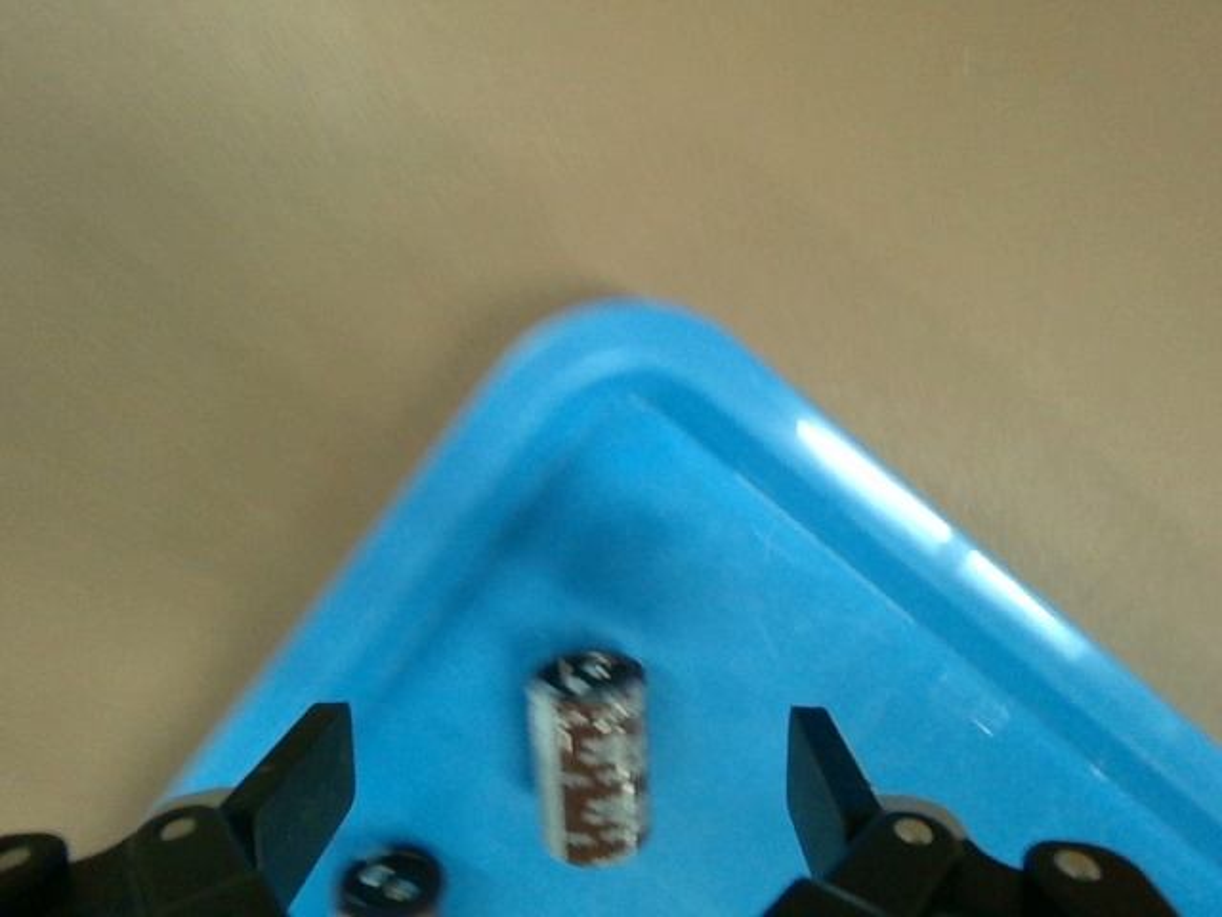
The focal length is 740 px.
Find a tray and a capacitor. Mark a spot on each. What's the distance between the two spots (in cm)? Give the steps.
Tray: at (634, 495), depth ≈ 19.5 cm
Capacitor: at (587, 696), depth ≈ 18.2 cm
Difference in the image plane ≈ 5.0 cm
Depth difference = 19.5 - 18.2 = 1.3 cm
Total distance = √(difference in the image plane² + depth difference²) = √(5.0² + 1.3²) = 5.2 cm
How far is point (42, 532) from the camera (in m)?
0.200
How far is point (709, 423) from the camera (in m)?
0.176
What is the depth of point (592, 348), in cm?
15.9
